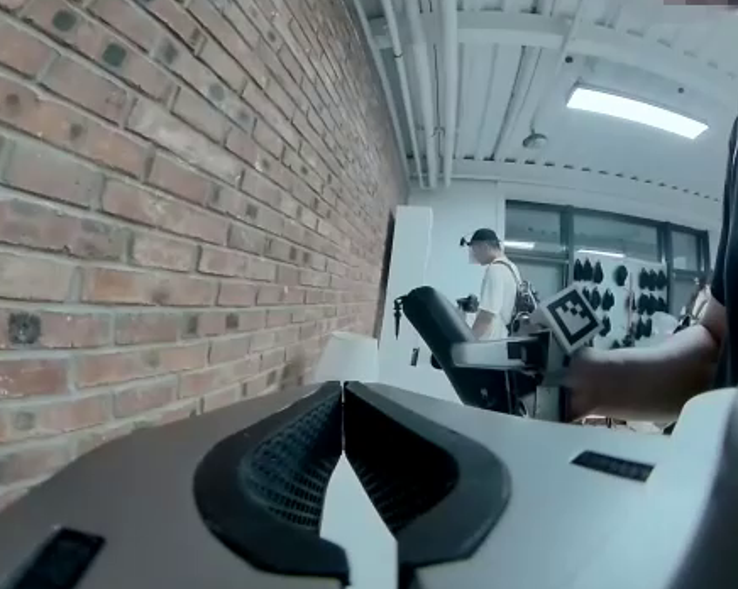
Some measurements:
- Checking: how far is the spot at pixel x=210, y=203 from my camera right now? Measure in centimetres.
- ~38.2 cm
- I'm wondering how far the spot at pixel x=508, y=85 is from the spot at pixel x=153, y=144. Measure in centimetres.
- ~241.5 cm
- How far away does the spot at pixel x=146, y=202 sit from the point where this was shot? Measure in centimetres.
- ~26.5 cm
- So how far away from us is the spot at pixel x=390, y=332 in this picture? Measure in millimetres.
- ~1870 mm
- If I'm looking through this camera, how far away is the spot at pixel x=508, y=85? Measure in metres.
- ~1.528 m
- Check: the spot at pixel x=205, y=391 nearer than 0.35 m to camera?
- No
